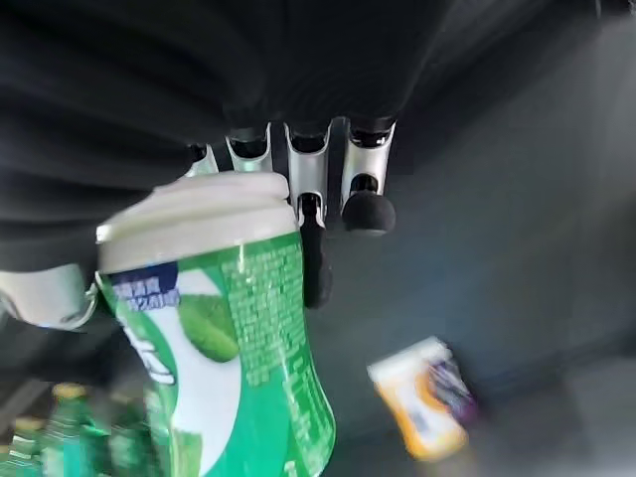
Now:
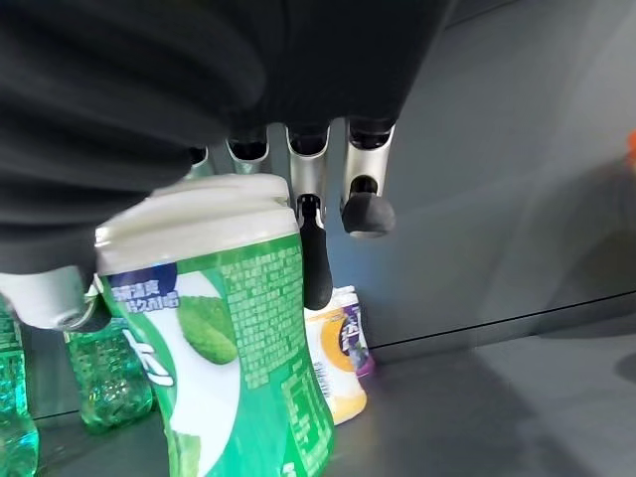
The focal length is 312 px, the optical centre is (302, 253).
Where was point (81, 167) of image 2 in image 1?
on the gripper
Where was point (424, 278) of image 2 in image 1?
[494, 316]
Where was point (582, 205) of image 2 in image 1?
[625, 227]
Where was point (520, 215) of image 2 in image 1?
[567, 247]
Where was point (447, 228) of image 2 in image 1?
[502, 269]
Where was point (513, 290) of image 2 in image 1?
[582, 314]
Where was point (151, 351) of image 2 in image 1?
on the gripper
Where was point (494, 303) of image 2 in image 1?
[568, 329]
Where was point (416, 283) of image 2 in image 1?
[488, 322]
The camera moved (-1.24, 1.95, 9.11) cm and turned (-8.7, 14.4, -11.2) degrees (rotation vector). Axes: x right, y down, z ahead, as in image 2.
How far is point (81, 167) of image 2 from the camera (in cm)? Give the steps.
Same point in image 1: it moves with the camera, so can't triangulate
Depth by eye ≈ 4.8 cm
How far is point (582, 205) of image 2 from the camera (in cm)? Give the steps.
Same point in image 1: (625, 227)
Lens distortion: small
Without the rotation = (625, 227) rotated by (8.7, -14.4, 11.2) degrees = (499, 234)
Shift in x = 499 - 582 = -83 px
Pixels from centre = 499 - 302 = 197 px
Depth = (focal length · move right - pixels from centre · move ahead) / shift = (312 · (-1.24) - 197 · 9.11) / (-83) = (-386.88 - 1794.67) / (-83) = -2181.55 / (-83) = 26.3 cm
